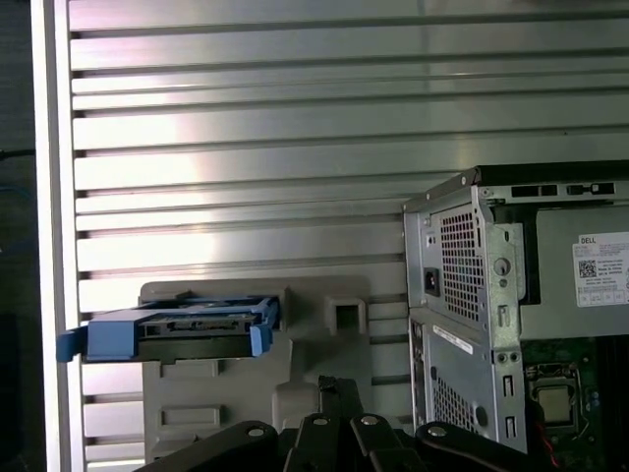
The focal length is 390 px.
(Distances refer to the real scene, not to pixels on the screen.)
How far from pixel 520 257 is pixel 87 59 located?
42.3 cm

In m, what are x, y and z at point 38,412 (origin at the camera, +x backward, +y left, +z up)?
(-1.153, 0.829, -0.515)

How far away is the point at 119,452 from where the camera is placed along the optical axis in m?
0.369

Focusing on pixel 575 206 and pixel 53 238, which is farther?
pixel 53 238

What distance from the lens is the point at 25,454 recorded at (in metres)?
1.145

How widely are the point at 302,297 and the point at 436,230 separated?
0.457 ft

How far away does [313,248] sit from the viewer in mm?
382

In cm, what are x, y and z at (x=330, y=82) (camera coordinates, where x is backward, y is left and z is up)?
(-38.8, -1.6, 15.9)

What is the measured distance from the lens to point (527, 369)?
0.362 metres

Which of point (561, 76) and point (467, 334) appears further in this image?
point (561, 76)

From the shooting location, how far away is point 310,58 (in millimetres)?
388

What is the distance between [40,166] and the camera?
1.236ft

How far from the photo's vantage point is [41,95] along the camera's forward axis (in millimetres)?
379

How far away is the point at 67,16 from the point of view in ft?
1.259

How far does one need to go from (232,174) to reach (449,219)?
209mm

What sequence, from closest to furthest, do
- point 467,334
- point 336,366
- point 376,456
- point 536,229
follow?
1. point 376,456
2. point 536,229
3. point 467,334
4. point 336,366

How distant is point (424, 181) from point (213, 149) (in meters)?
0.211

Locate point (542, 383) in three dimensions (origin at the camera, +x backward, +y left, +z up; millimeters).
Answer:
(-360, -212, -134)

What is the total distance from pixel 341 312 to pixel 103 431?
25.7cm

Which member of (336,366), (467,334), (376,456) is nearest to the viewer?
(376,456)

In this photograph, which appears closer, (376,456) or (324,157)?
(376,456)

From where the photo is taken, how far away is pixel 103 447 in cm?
36.9

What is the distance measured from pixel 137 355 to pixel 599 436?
1.360 feet
